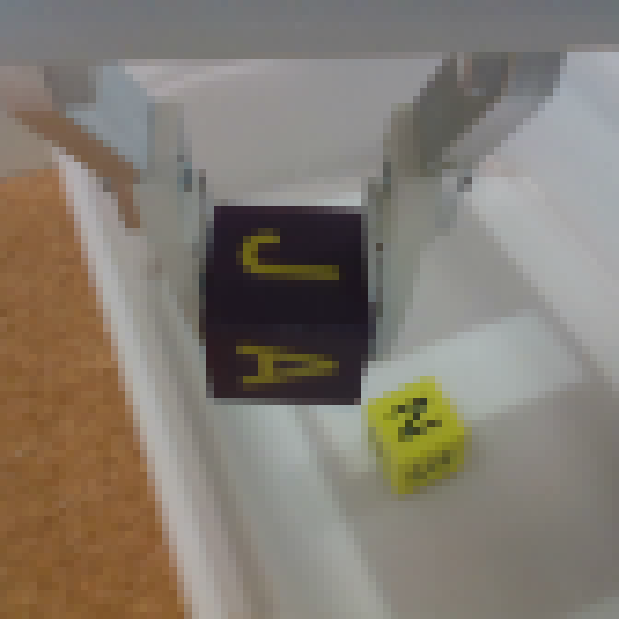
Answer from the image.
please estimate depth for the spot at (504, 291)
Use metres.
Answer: 0.443 metres
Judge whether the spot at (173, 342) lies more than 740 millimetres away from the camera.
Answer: no
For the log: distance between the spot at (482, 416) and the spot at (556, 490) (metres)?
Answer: 0.049 metres
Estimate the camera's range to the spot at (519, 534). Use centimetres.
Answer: 35.2 centimetres
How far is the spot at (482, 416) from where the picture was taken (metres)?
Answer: 0.389 metres
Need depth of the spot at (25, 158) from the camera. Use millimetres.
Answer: 521 millimetres
